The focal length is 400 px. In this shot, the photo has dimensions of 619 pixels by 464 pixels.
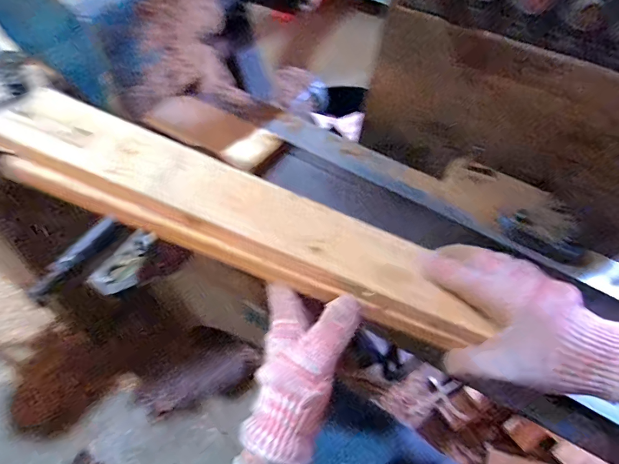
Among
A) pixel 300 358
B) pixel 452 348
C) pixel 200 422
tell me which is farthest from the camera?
pixel 200 422

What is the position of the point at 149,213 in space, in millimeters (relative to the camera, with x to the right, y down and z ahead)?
(-143, -17, 354)

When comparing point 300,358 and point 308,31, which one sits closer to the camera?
point 300,358

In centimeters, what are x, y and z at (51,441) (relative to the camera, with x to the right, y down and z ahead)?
(-70.2, 56.9, 106.8)

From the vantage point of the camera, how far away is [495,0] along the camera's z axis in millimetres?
479

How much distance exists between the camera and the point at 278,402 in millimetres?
315

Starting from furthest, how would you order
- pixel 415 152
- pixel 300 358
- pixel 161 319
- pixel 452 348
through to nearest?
pixel 161 319
pixel 415 152
pixel 452 348
pixel 300 358

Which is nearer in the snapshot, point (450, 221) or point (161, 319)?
point (450, 221)

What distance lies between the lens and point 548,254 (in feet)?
1.681

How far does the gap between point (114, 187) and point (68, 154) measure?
5.0 cm

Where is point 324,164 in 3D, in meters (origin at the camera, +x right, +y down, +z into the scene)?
(0.022, -0.102, 0.600)

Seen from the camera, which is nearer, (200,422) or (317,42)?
(200,422)

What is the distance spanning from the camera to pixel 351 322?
317mm

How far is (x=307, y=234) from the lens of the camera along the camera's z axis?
37.6 cm

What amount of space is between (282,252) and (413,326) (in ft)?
0.463

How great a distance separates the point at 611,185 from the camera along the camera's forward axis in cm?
54.2

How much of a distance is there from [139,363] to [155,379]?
7.5 centimetres

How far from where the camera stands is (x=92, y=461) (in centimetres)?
106.2

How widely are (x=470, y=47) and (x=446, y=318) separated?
0.367 m

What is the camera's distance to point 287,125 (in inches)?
24.45

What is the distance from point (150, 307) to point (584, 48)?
124.7 cm

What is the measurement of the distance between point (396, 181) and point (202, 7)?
0.436m

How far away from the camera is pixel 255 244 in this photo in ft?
1.171
